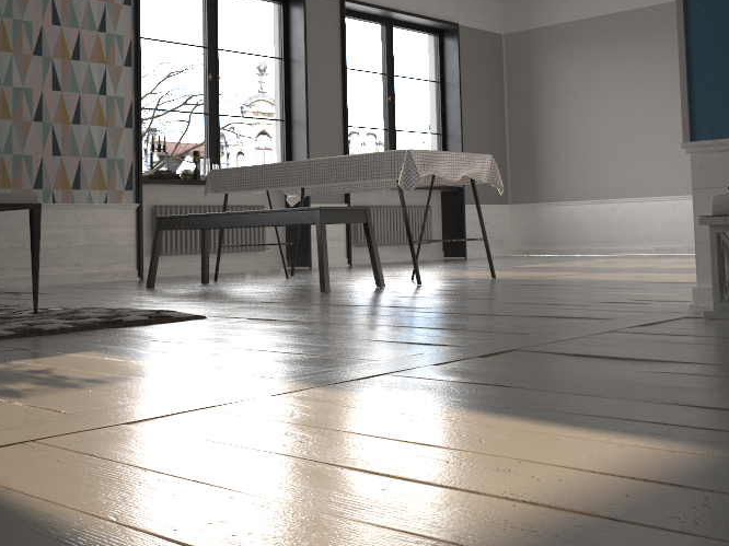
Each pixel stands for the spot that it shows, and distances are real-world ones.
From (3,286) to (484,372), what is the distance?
562 cm

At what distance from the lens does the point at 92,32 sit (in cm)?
741

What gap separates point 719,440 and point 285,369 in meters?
1.12

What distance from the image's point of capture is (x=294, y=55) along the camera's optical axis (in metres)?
9.01

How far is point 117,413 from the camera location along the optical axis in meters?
1.75

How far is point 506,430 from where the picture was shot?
148cm

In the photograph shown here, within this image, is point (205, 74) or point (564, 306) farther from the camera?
point (205, 74)

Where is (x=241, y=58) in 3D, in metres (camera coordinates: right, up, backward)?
(-6.10, 10.59, -47.42)

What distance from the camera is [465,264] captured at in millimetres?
8849

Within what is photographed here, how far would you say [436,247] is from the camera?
10.8 m

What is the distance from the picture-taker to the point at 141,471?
4.35ft

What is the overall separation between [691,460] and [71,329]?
255cm

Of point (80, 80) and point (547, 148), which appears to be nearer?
point (80, 80)

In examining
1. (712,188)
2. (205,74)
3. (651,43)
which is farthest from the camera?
(651,43)

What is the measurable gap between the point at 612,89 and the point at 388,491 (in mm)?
9714

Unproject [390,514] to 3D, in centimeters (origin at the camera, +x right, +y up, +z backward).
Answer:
(3, -26, -108)

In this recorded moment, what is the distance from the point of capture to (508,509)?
1077 millimetres

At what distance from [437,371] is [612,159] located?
868cm

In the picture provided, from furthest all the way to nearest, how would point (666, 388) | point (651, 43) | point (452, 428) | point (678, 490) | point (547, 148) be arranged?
point (547, 148) > point (651, 43) > point (666, 388) > point (452, 428) > point (678, 490)

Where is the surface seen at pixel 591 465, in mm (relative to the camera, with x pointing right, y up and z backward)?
(287, -242, -1244)

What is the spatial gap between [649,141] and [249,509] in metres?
9.53

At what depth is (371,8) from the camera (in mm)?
9587

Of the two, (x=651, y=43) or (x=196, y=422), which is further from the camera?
(x=651, y=43)
